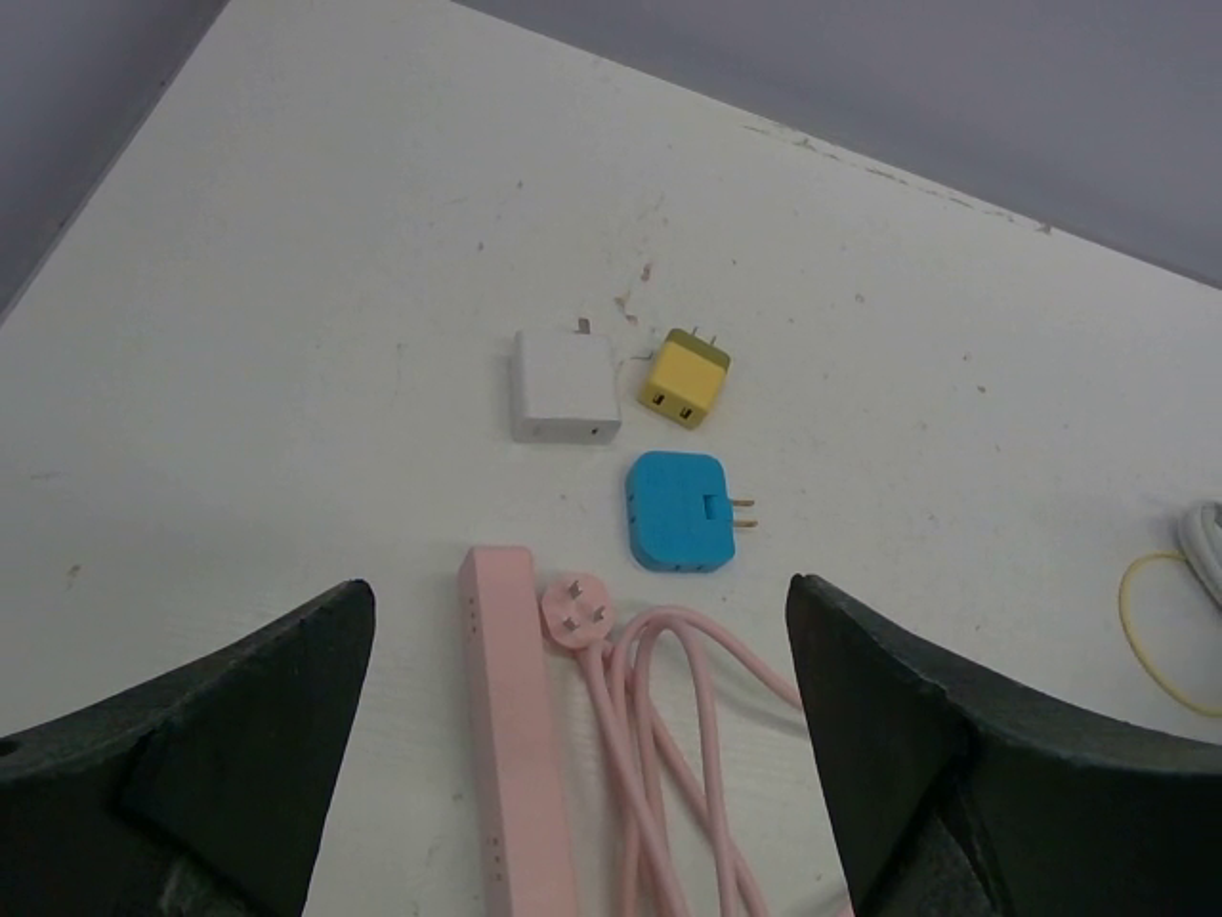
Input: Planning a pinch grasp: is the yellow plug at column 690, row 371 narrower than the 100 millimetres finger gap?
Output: Yes.
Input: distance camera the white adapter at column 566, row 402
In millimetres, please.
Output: ~393 millimetres.
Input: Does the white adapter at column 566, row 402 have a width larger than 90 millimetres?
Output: No.
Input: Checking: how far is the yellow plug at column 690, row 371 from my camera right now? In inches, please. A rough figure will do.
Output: ~17 inches.
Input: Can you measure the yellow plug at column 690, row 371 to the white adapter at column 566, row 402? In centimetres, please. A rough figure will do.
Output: ~8 centimetres.
